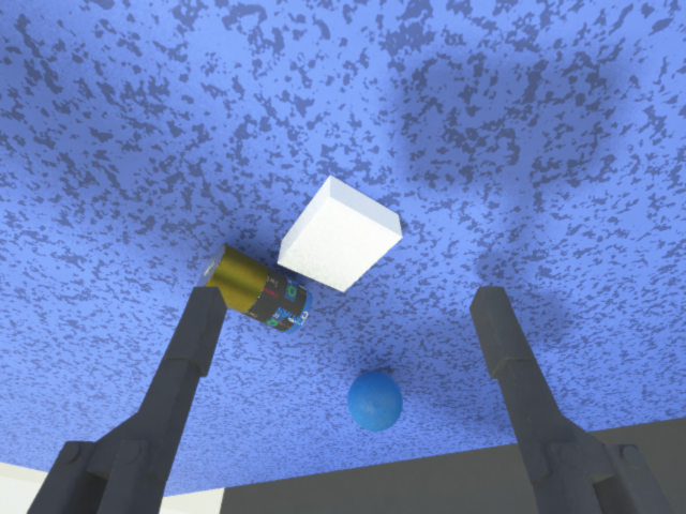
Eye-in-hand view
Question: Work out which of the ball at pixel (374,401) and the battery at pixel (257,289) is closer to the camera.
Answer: the battery

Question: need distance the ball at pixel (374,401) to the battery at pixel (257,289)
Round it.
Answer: approx. 12 cm

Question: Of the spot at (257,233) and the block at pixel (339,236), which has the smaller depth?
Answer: the block at pixel (339,236)

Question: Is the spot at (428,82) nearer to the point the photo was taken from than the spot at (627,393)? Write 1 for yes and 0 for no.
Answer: 1

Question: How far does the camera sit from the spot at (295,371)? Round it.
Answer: approx. 25 cm

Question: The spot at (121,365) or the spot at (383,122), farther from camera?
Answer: the spot at (121,365)

